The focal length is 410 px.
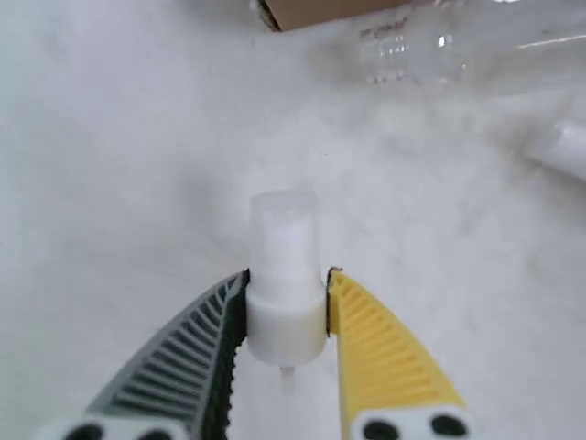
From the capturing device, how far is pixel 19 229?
227 millimetres

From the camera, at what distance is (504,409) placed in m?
0.176

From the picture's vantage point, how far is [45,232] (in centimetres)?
22.4

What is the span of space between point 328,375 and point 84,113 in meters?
0.182

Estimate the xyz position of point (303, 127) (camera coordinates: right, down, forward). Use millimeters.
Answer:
(4, -45, 197)

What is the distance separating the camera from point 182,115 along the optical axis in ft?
0.686

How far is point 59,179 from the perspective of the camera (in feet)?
0.730

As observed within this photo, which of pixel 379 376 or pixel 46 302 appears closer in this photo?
pixel 379 376

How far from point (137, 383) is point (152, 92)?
0.165 m

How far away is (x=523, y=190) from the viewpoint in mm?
176

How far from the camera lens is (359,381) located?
9.1cm

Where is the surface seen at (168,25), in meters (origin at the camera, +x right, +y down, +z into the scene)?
(-0.063, -0.099, 0.208)

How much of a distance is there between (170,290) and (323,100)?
121 mm

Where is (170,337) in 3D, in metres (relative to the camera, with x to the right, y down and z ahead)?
(-0.030, 0.028, 0.100)

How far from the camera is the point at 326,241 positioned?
195 mm

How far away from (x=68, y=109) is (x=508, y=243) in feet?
0.742

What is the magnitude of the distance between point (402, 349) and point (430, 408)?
2.1cm

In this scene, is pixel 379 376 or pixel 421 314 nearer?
pixel 379 376

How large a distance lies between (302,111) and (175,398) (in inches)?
5.76

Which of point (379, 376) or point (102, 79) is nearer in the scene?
point (379, 376)

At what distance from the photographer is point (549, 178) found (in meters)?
0.177
